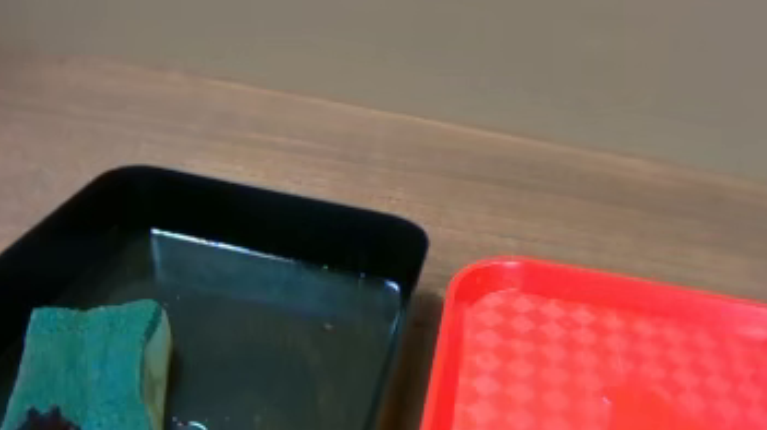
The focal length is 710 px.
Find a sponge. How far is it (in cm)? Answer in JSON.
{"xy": [95, 367], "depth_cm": 28.7}
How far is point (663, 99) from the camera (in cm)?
59.2
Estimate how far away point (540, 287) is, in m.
0.418
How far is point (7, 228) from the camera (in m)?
0.405
